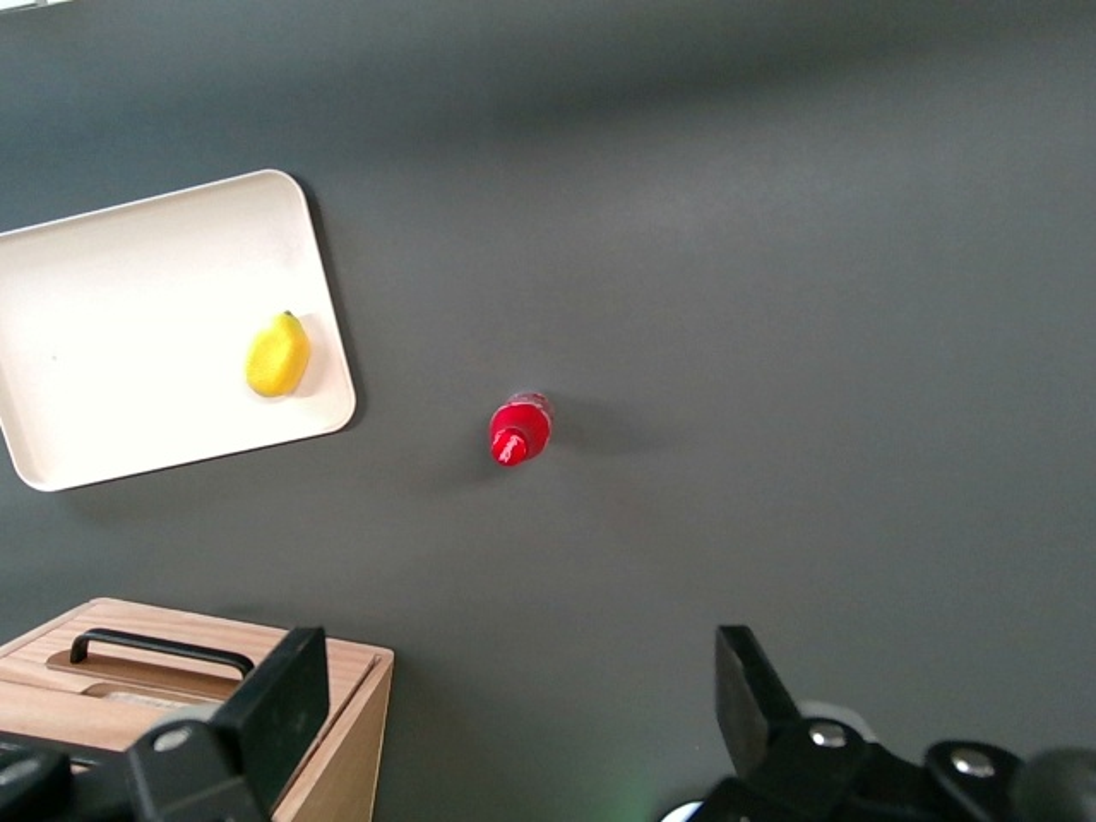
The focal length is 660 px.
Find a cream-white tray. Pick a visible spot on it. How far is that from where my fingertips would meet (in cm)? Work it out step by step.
Where the fingertips would meet: at (514, 638), depth: about 15.5 cm
Cream-white tray: at (122, 327), depth: about 66.7 cm
Ahead = object depth - fingertip depth = 66.7 - 15.5 = 51.2 cm
Right of the fingertips: about -43.2 cm
Down from the fingertips: about -13.9 cm
Total distance = sqrt(ahead^2 + right^2 + down^2) = sqrt(51.2^2 + (-43.2)^2 + (-13.9)^2) = 68.4 cm
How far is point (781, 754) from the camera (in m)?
0.092
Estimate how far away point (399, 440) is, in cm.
67.8
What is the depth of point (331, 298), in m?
0.659
